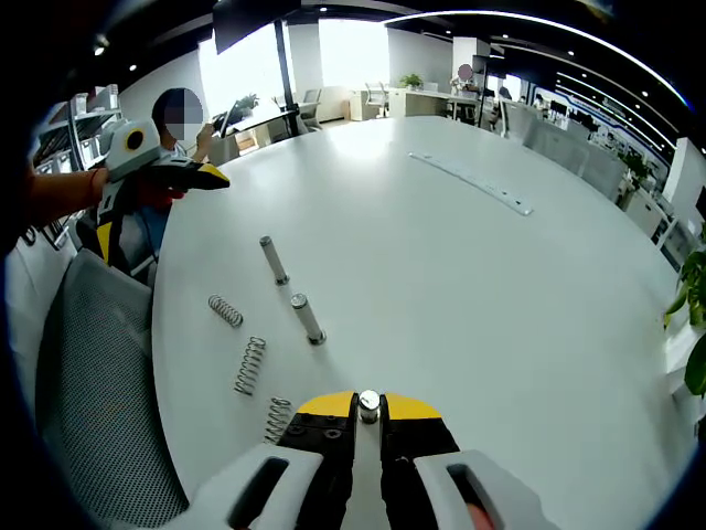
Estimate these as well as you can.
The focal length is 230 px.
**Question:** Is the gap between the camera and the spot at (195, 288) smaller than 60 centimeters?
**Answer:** Yes.

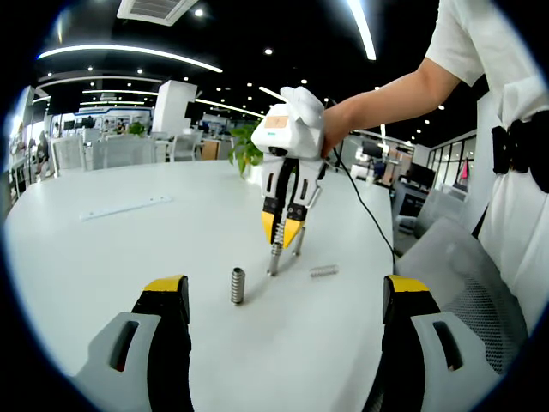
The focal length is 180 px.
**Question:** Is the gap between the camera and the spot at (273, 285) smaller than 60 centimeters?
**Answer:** Yes.

